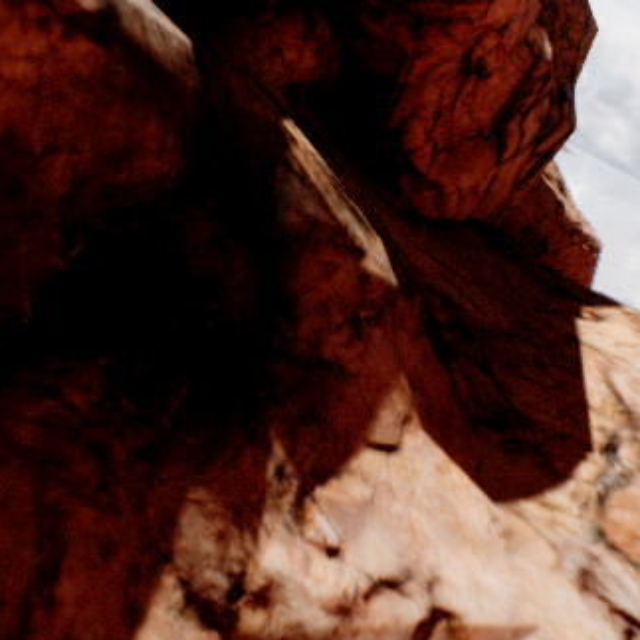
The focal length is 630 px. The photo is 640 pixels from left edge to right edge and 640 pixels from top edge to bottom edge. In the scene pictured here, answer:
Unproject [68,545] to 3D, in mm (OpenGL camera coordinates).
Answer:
(-2329, -2040, -6182)

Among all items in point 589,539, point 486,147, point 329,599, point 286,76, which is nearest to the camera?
point 329,599

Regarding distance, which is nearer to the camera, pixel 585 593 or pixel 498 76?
pixel 585 593

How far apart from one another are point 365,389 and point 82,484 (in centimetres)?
427

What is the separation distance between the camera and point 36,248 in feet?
22.5

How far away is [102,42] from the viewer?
616cm

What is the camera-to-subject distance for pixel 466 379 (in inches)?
438

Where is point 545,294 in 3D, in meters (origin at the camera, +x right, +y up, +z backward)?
(5.42, 0.71, -15.27)

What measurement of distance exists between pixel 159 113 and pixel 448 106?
8790 mm

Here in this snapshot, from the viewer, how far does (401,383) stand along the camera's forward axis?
32.8 ft

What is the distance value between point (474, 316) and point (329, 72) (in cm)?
558

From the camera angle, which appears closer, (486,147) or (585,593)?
(585,593)

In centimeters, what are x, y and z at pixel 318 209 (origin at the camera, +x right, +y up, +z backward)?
(-2, 164, -903)

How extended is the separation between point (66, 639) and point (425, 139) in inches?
437

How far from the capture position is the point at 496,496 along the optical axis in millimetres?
9872

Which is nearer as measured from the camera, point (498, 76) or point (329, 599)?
point (329, 599)

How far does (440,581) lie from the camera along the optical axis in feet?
27.5

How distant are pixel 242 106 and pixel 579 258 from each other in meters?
19.9

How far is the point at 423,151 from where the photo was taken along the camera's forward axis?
13.5 meters

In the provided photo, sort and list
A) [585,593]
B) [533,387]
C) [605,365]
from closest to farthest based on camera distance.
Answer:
[585,593], [533,387], [605,365]

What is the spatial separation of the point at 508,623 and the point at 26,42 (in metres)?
8.69

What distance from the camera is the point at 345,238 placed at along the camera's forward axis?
30.8ft

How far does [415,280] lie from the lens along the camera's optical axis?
36.0ft
